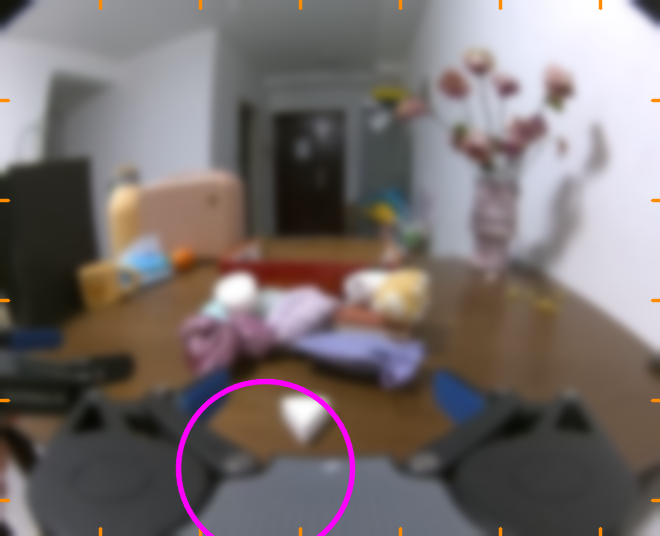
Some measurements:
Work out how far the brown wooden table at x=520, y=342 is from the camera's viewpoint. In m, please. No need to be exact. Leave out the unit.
0.4
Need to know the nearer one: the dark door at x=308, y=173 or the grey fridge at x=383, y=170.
grey fridge
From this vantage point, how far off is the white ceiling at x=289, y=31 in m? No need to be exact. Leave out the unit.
2.7
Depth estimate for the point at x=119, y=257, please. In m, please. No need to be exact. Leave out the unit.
0.8
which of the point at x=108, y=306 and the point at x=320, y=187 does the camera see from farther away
point at x=320, y=187
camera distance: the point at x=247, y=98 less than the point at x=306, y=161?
Yes.
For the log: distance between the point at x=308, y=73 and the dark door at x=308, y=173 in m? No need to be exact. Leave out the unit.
1.7
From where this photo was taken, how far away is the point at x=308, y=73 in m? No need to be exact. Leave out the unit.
4.2
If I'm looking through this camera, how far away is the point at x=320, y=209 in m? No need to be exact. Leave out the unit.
5.1
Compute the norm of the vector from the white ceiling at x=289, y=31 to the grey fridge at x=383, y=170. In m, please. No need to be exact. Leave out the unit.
2.0
